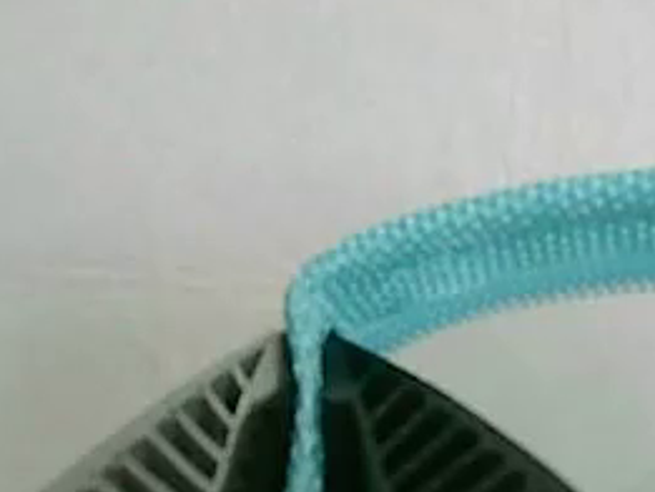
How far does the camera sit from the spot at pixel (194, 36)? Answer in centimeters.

roughly 36.5 centimeters

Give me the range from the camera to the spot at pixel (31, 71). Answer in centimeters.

roughly 38.3 centimeters

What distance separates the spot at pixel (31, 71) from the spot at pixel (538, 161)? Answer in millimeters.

roughly 177 millimeters

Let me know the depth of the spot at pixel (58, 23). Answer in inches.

roughly 15.2 inches

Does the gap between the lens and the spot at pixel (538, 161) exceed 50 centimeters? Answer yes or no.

no

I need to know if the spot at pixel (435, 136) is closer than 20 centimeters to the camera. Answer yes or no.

no

